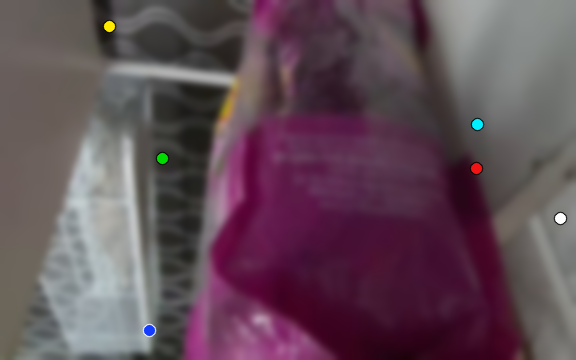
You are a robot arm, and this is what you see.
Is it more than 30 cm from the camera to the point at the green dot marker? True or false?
true

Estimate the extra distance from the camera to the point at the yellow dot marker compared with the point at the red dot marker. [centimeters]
about 30.6 cm

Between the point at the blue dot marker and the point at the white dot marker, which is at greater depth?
the point at the blue dot marker

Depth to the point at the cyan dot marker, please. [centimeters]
about 11.6 cm

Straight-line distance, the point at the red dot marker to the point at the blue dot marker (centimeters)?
about 53.6 cm

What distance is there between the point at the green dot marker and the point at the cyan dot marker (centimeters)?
about 48.5 cm

